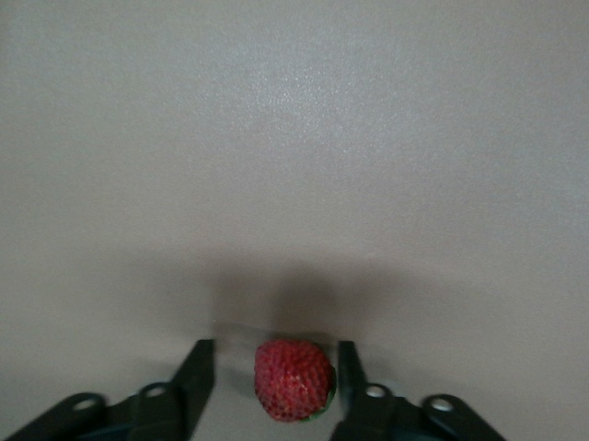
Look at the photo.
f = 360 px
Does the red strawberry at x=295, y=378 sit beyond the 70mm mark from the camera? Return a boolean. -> true
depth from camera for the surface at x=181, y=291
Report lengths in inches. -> The surface at x=181, y=291 sits about 6.1in away.
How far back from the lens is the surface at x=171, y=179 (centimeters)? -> I'd estimate 15.2cm.
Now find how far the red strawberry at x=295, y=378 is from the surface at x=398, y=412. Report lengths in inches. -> About 1.4in.
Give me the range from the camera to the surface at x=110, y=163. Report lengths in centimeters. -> Somewhere near 15.2cm.
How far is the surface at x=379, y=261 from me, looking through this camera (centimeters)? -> The depth is 15.2cm.
